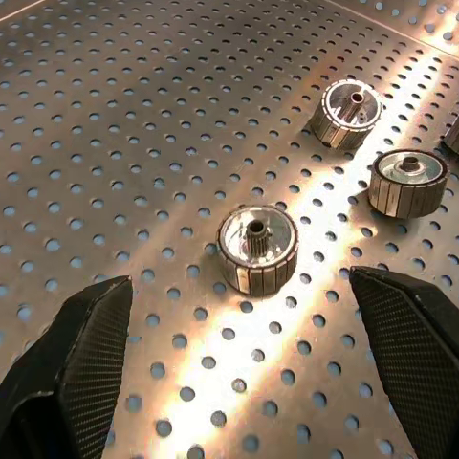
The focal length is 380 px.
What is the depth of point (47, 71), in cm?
28.3
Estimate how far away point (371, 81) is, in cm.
31.3
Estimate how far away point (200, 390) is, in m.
0.18
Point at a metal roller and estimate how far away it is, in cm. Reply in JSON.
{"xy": [408, 177], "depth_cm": 22.4}
